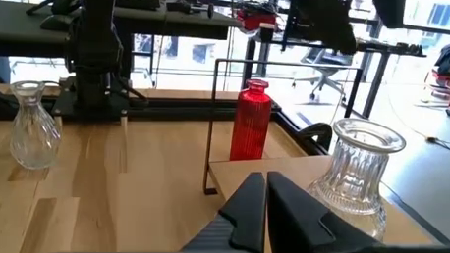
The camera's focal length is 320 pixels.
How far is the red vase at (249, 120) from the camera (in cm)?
49.5
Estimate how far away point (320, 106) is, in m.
3.51
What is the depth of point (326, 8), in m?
0.17
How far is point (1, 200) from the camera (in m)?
0.36
